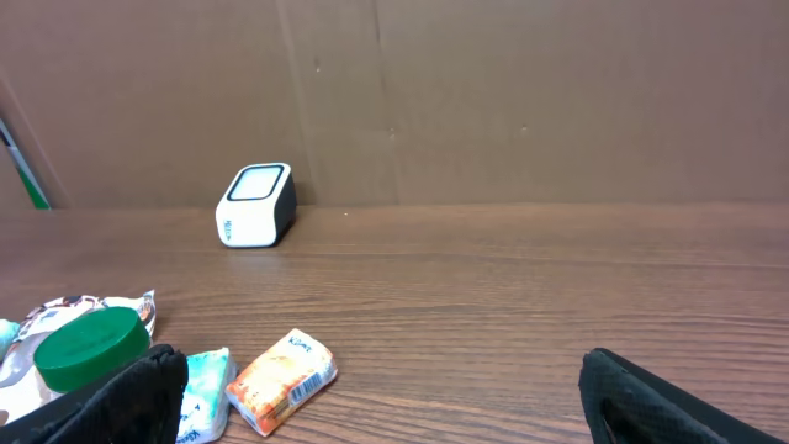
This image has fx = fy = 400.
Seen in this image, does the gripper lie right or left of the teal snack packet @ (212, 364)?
Right.
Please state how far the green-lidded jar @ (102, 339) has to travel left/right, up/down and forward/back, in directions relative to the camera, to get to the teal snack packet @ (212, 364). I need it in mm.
60 millimetres right; 33 millimetres down; 42 millimetres forward.
